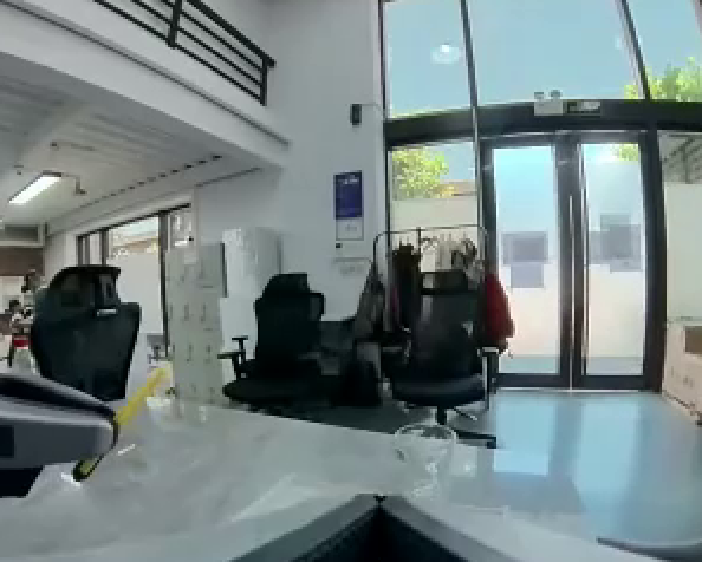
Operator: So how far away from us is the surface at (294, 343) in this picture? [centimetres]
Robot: 248.4 cm
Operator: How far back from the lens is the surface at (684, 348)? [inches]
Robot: 79.0 in
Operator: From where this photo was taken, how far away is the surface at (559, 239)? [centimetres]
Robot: 285.2 cm
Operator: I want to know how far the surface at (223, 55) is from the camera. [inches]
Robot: 123.9 in
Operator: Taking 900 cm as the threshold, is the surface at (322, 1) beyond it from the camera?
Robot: No
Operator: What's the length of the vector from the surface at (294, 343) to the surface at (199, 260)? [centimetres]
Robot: 172.0 cm
